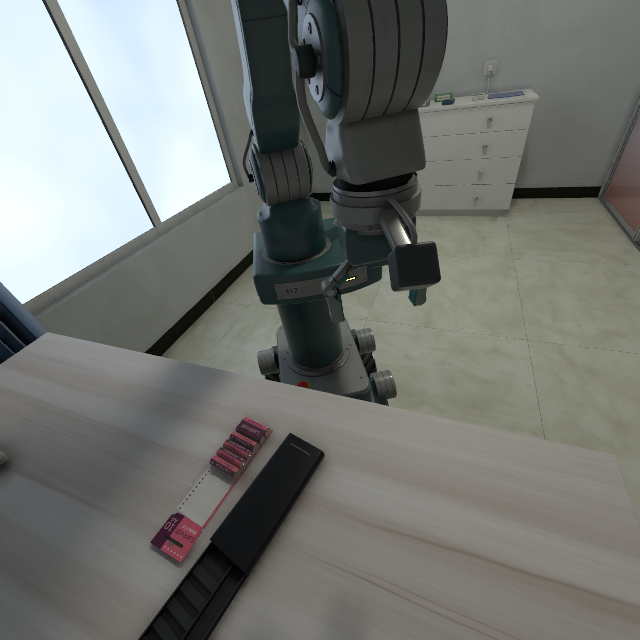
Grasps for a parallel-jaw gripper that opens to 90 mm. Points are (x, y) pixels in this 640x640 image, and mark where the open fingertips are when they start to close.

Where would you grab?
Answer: [[226, 437], [262, 454]]

